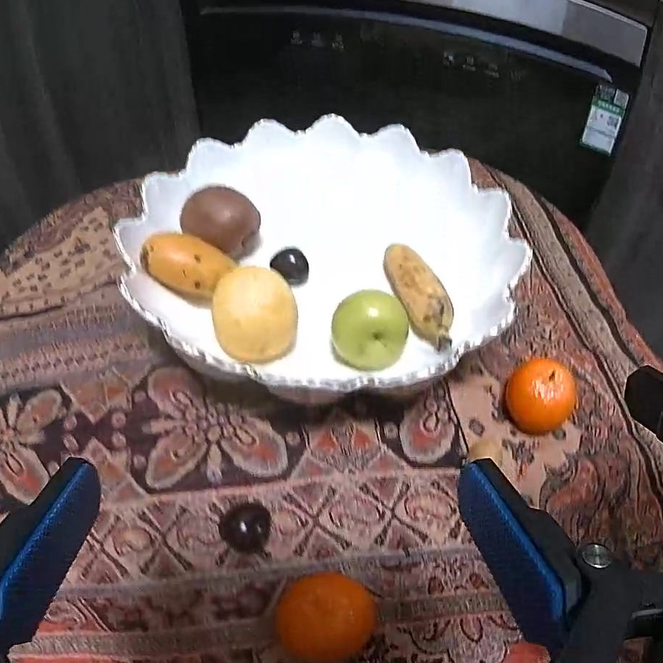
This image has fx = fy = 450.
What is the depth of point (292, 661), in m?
0.178
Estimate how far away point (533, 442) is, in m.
0.244
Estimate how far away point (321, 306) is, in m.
0.319
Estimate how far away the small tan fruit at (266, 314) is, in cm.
27.2
